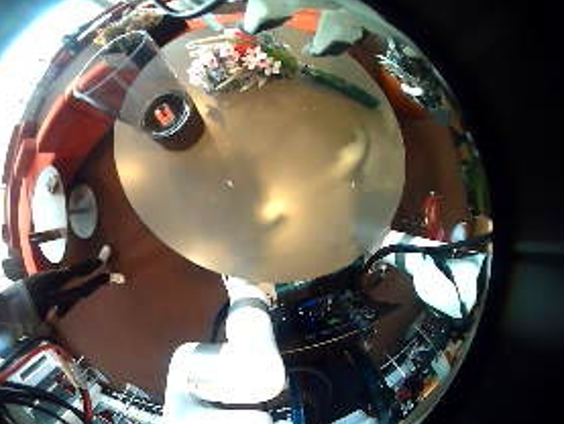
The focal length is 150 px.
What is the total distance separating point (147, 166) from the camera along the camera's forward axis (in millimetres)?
270

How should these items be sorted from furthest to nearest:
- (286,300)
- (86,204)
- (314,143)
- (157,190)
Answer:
(86,204)
(286,300)
(314,143)
(157,190)

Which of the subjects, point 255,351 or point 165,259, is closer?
point 255,351

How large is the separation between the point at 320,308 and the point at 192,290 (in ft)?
3.633

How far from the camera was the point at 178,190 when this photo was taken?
0.293 meters

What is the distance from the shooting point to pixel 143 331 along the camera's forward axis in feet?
2.783

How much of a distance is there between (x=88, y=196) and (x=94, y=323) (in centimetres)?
186.9

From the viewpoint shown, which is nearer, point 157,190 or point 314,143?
point 157,190

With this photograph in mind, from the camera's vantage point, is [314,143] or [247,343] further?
[314,143]

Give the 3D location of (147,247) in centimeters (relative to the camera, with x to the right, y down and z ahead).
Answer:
(-110.5, 28.2, 91.4)

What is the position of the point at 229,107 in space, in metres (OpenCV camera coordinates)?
(-0.103, -0.257, 0.318)

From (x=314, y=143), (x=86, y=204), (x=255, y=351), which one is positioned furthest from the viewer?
(x=86, y=204)

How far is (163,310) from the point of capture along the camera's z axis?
0.936 meters

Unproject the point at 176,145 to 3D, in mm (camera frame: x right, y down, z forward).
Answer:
(-207, -151, 258)

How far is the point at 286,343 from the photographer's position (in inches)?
12.75

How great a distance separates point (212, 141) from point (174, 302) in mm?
1417

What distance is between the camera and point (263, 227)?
0.343 meters

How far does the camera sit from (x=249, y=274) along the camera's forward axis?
33.9 centimetres

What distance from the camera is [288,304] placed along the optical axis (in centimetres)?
45.9

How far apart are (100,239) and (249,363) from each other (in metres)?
1.809

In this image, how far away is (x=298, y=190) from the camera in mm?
360

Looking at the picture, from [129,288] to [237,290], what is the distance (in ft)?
4.975
